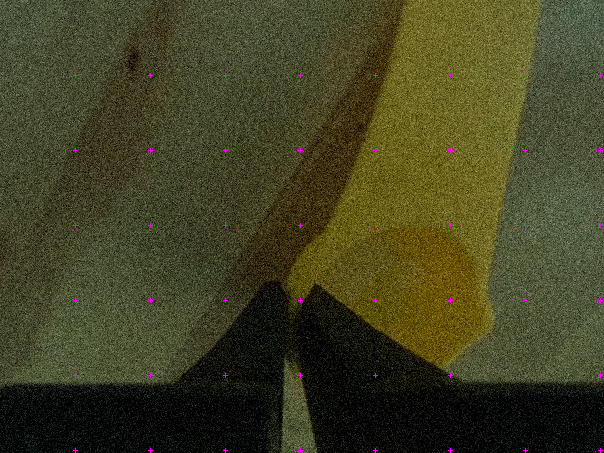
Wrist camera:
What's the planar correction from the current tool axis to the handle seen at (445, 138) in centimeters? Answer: right 3, up 4
